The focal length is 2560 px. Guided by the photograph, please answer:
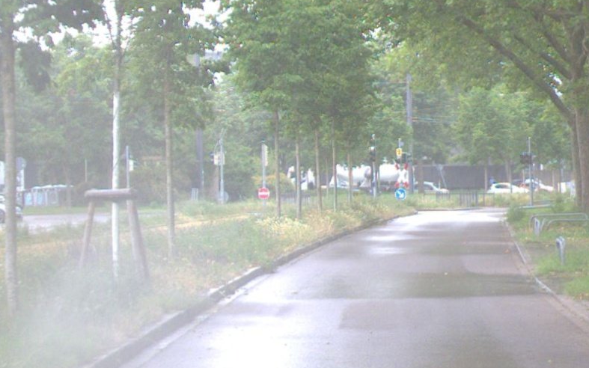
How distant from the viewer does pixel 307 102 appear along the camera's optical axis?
58.2 meters

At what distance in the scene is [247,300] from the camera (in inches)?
1195

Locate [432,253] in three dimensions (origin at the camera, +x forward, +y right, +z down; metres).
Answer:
(14.28, 0.77, 0.38)

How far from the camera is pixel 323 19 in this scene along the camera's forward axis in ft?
190

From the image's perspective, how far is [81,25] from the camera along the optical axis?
21.0 metres

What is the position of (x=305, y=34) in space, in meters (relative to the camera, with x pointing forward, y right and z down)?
(58.42, 0.25, -3.39)

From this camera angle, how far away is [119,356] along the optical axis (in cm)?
1970

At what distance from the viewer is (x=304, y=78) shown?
56.7m

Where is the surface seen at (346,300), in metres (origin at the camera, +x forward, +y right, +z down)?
(30.52, 0.62, 1.38)

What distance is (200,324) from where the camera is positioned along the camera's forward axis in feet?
84.4

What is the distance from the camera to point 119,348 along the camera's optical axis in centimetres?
1956

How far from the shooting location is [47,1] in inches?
881
